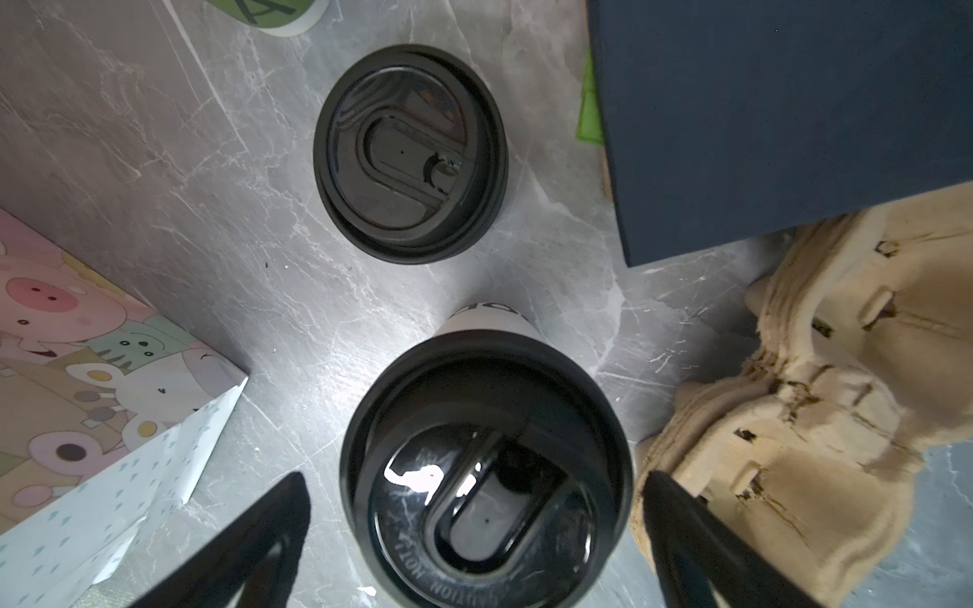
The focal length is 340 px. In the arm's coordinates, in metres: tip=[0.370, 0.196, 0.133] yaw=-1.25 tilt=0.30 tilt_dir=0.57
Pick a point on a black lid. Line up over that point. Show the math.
Black lid: at (410, 142)
Where the gripper would land: (471, 488)
Gap right in the image ≈ -0.030 m
Gap up in the image ≈ 0.098 m
Image right, in the arm's axes = (cos(yaw), sin(yaw)) = (cos(-1.25), sin(-1.25)) = (0.315, -0.949)
Image up, in the arm's axes = (-sin(yaw), cos(yaw)) = (0.949, 0.315)
Move = gap right * image right + gap up * image up = -0.030 * (0.315, -0.949) + 0.098 * (0.949, 0.315) = (0.084, 0.059) m
Target = tip + move = (0.370, 0.196) + (0.084, 0.059) = (0.454, 0.255) m
Distance to move = sqrt(0.084^2 + 0.059^2) = 0.103 m
Lined up already (within 0.02 m)? 0.103 >= 0.02, so no
